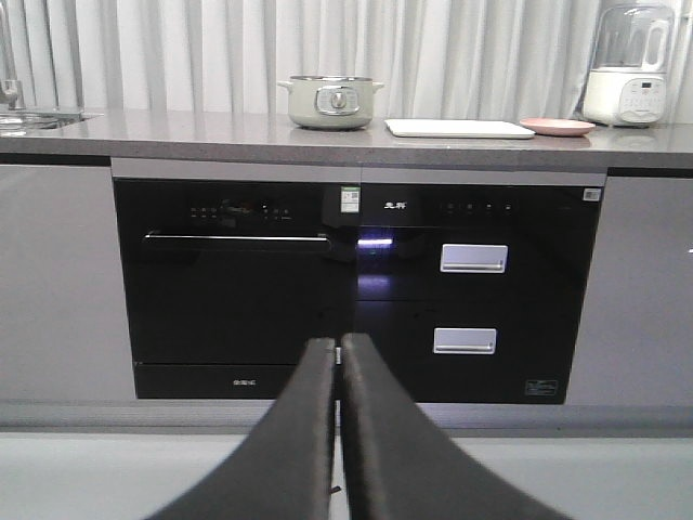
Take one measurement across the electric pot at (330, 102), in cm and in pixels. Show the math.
Real span ≈ 13.6 cm
Edges: (330, 76), (330, 128)
Span in pixels = 128 − 76 = 52 px
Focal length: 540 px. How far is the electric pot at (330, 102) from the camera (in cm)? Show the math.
Depth = focal length × real span / span in pixels = 540 × 13.6 / 52 = 141.2 cm
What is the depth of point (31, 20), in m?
1.727
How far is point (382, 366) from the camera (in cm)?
10.0
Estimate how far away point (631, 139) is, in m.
1.462
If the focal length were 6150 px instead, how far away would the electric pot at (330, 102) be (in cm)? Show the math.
Depth = focal length × real span / span in pixels = 6150 × 13.6 / 52 = 1608.5 cm
